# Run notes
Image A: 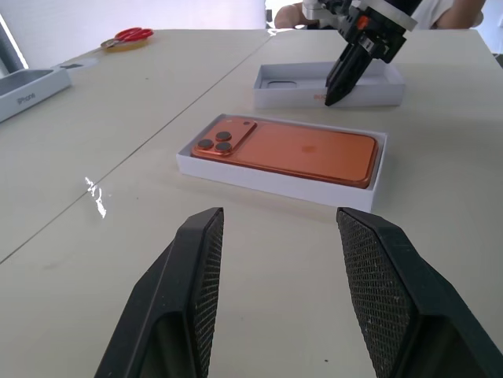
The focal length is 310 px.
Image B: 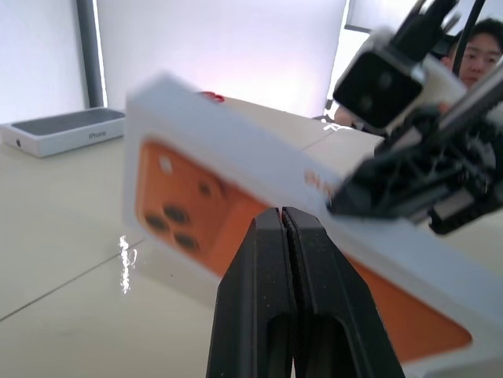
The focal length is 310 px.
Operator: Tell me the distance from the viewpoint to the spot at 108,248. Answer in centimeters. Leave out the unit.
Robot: 28.0
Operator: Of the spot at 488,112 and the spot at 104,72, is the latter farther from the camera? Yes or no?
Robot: yes
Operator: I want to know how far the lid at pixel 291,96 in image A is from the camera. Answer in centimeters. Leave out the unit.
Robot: 38.3
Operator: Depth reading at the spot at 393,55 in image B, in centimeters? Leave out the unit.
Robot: 17.3
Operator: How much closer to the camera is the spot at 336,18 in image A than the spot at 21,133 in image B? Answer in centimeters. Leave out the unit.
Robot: 11.2
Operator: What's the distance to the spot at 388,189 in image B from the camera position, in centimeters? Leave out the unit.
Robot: 13.4
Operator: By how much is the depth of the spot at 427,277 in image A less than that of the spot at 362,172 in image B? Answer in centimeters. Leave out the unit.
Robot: 6.7
